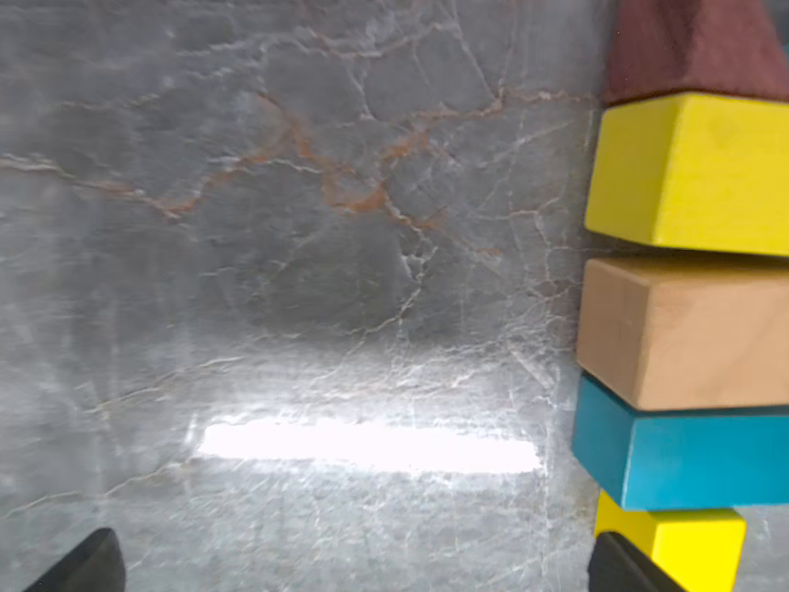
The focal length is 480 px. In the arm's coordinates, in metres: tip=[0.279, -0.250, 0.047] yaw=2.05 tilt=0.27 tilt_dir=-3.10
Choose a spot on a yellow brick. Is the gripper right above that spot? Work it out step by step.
Yellow brick: pixel (719, 173)
Where the gripper would land: (332, 440)
Gap right in the image ≈ 0.078 m
Gap up in the image ≈ 0.069 m
Image right, in the arm's axes = (cos(yaw), sin(yaw)) = (cos(2.05), sin(2.05)) = (-0.461, 0.887)
Image up, in the arm's axes = (-sin(yaw), cos(yaw)) = (-0.887, -0.461)
Move = gap right × image right + gap up × image up = 0.078 × (-0.461, 0.887) + 0.069 × (-0.887, -0.461) = (-0.097, 0.037) m
Goal = tip + move = (0.279, -0.250) + (-0.097, 0.037) = (0.182, -0.213) m
Length of the move = √((-0.097)² + 0.037²) = 0.104 m
Lined up (within 0.02 m)? 0.104 ≥ 0.02, so no
